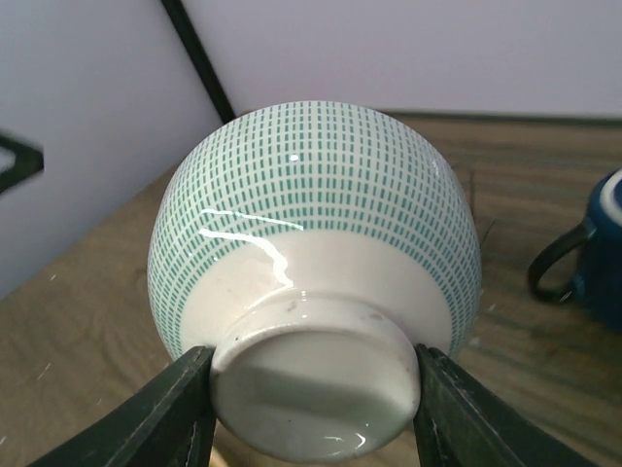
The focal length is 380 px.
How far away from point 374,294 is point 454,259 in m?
0.03

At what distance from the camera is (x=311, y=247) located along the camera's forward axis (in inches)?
3.27

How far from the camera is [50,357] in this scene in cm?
44.8

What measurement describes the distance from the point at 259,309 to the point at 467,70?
1.677 feet

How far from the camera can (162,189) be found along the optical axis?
684mm

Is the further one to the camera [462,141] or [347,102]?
[347,102]

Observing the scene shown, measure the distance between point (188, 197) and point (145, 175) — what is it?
0.75 m

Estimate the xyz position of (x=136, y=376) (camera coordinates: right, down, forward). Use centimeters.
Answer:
(-17.6, 14.5, 38.4)

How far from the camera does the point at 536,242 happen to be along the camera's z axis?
0.35 m

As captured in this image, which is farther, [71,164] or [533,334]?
[71,164]

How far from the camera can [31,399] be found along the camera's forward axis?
0.41 m

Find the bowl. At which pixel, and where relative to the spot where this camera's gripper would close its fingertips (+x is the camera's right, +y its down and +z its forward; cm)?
[311,233], offset (-0.1, -3.4, -1.2)

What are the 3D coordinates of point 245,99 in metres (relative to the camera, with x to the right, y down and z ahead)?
(-0.137, -0.287, 0.814)

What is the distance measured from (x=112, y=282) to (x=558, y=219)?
21.27 inches

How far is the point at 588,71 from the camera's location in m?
0.41

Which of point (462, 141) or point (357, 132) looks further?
point (462, 141)

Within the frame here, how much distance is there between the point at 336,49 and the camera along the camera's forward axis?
58.3cm

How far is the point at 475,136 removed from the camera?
0.49 metres
